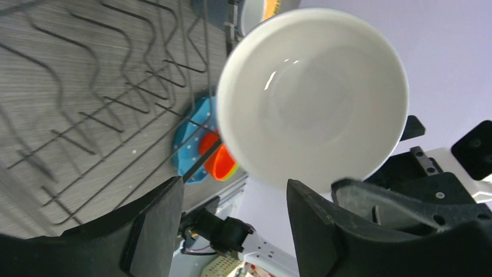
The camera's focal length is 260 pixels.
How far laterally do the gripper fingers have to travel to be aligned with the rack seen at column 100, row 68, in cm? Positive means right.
-14.7
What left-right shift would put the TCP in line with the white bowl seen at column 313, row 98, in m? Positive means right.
+0.056
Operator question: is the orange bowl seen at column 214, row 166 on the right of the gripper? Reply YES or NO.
NO
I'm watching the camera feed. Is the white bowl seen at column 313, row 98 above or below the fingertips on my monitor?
above
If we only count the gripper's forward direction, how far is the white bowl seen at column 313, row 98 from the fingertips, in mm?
63
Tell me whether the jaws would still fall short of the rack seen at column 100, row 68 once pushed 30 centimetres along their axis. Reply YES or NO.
NO
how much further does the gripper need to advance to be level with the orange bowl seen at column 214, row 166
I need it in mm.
210
